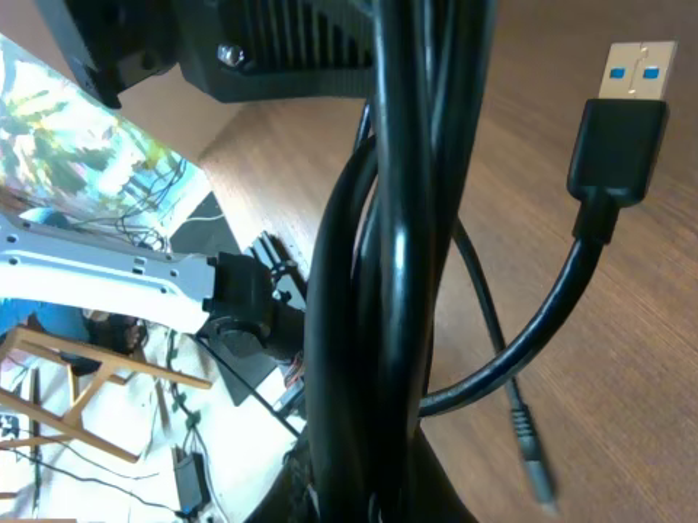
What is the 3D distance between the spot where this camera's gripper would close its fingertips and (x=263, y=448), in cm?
161.2

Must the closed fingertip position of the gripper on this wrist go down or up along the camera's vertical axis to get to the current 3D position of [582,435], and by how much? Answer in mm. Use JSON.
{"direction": "down", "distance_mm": 106}

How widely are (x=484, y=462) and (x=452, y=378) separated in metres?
0.08

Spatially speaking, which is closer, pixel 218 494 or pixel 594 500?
pixel 594 500

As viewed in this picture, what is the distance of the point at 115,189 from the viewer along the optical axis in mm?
2432

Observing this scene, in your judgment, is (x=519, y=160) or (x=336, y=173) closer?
(x=519, y=160)

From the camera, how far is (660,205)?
0.41m

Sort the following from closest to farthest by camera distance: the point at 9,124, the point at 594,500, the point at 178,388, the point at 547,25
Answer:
the point at 594,500
the point at 547,25
the point at 178,388
the point at 9,124

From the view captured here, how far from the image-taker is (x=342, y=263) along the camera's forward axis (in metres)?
0.08

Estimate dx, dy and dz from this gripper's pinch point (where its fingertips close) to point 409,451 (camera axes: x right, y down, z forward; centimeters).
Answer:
(0.4, -0.5, -2.2)

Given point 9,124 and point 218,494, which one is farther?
point 9,124

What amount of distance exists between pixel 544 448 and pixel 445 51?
0.40 metres

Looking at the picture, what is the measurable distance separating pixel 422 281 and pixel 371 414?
0.077 ft

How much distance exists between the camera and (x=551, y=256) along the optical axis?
44.8cm

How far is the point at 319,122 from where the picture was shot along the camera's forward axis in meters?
0.77

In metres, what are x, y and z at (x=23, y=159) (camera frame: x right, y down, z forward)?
(-1.468, -0.465, 2.201)

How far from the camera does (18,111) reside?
2.07 metres

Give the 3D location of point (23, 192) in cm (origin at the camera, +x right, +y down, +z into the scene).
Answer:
(-153.1, -32.6, 229.5)

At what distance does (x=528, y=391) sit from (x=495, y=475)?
0.08m

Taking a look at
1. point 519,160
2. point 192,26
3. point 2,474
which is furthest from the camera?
point 2,474

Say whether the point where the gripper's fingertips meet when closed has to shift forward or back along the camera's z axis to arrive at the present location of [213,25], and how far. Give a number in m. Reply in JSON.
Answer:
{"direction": "forward", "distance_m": 0.045}

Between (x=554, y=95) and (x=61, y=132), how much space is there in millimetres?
2286

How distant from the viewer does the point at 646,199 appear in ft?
1.36

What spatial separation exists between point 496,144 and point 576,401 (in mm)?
300

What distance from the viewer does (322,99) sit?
79.4 cm

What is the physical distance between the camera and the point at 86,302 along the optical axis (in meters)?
0.40

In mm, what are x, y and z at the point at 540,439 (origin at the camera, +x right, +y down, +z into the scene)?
(162, 151, 390)
